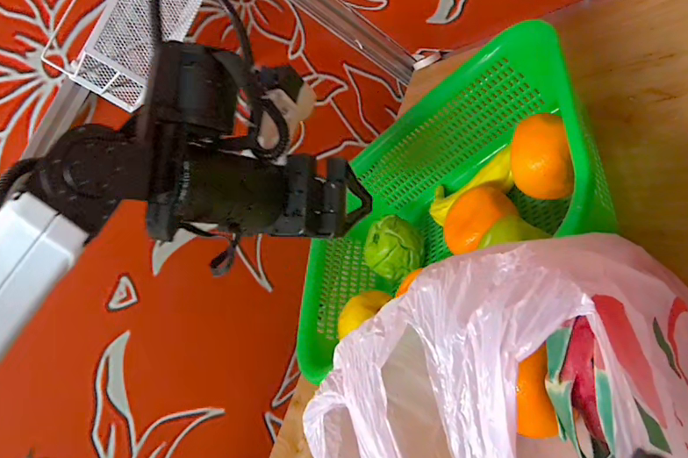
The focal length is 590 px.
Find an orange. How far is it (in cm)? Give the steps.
Pixel: (480, 208)
Edge pixels: (445, 241), (502, 192)
Size in pixels = sqrt((502 - 445)^2 + (241 - 192)^2) = 75 px
Real size: about 7.1 cm
Depth = focal length * real size / size in pixels = 590 * 7.1 / 75 = 55.9 cm
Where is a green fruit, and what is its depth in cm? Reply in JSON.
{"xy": [392, 238], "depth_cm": 67.1}
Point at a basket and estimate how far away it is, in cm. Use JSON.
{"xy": [509, 84], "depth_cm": 62.0}
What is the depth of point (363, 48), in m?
0.959
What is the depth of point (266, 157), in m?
0.518
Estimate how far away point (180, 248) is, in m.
0.794
